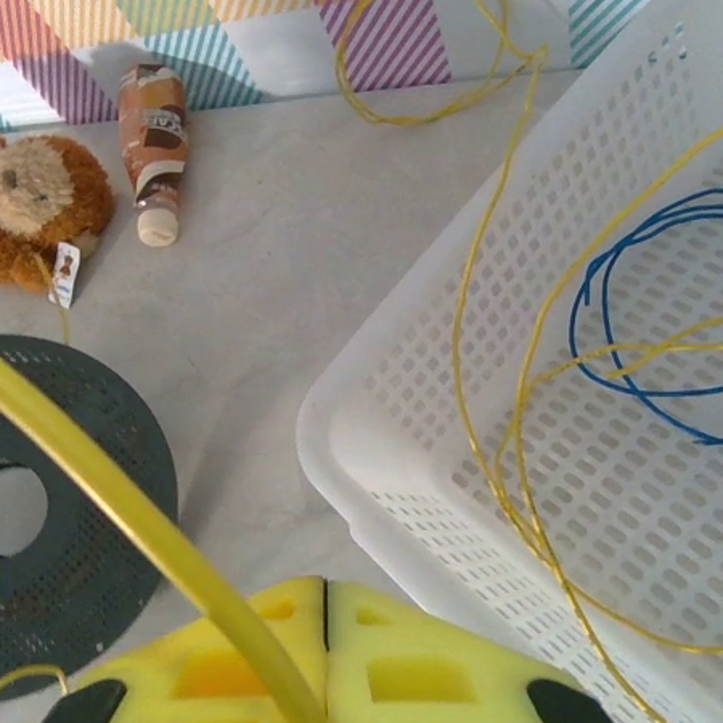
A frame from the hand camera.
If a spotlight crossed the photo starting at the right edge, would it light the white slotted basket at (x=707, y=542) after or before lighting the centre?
before
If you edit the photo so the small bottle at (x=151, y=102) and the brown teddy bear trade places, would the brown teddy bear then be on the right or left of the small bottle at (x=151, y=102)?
right
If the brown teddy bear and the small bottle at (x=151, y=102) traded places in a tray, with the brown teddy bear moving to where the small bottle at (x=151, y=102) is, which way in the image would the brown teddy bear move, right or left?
right
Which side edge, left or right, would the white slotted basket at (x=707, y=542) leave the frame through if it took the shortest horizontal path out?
right
